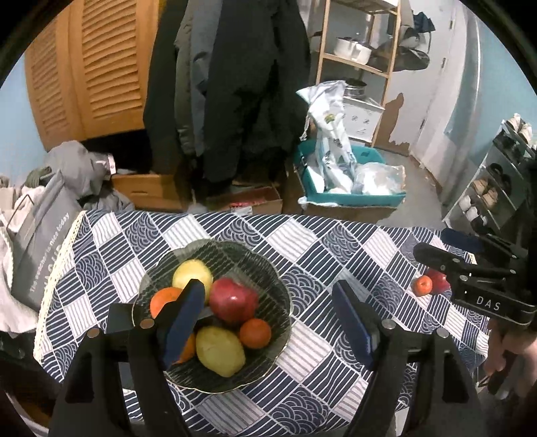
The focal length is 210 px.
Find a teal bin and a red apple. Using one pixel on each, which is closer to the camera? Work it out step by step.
Teal bin: at (364, 154), depth ≈ 72.3 cm
Red apple: at (232, 301), depth ≈ 26.1 cm
Compare the depths: 26.1 < 72.3
Answer: red apple
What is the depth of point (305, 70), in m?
0.472
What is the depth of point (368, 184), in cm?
58.4
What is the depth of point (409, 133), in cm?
141.6
